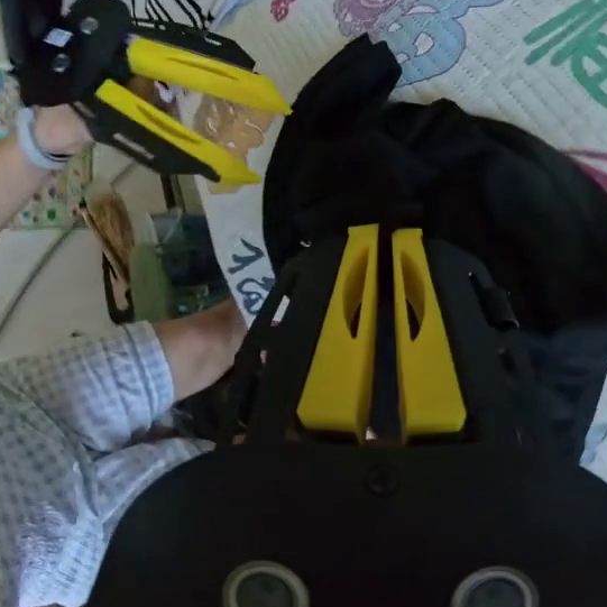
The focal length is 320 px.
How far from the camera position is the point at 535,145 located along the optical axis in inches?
3.89

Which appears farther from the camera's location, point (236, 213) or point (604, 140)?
point (236, 213)

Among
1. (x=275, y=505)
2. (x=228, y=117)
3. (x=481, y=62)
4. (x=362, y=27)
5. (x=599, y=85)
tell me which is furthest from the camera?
(x=228, y=117)

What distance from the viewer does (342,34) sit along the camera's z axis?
0.525 feet

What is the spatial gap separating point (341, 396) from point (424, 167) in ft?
0.379

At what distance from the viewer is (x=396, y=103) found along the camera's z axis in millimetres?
142

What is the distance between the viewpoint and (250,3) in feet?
0.729

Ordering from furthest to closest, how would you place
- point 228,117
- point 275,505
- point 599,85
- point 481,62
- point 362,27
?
point 228,117
point 362,27
point 481,62
point 599,85
point 275,505

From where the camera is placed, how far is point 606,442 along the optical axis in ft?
0.343

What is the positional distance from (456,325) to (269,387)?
47mm

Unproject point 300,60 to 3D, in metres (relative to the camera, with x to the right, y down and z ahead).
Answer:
(-0.012, -0.177, 0.191)

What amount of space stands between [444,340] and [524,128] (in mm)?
112

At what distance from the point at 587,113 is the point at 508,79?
42 mm

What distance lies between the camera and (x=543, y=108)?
93 millimetres

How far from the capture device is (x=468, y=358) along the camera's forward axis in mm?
67

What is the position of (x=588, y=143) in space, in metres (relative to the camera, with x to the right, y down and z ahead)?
(0.119, -0.064, 0.084)

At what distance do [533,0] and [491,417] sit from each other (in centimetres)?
18.4

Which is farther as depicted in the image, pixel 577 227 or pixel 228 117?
pixel 228 117

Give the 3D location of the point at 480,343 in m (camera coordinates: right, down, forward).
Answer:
(0.042, 0.011, 0.068)

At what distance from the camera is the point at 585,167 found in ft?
0.290

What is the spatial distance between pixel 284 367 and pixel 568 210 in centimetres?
12.6

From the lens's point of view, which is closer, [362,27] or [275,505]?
[275,505]

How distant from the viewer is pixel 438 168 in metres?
0.129
